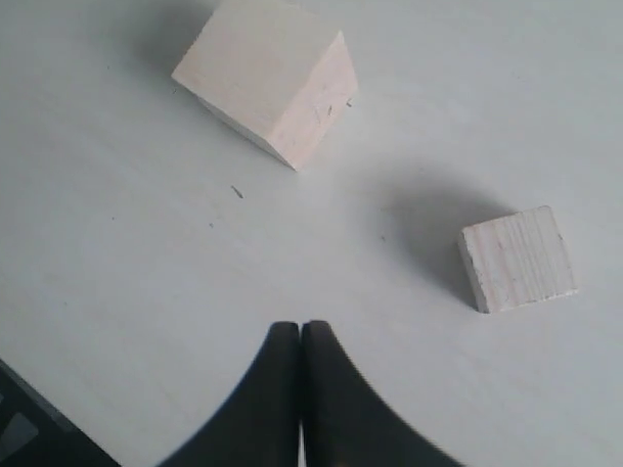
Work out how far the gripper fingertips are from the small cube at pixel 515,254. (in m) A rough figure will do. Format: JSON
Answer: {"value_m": 0.20}
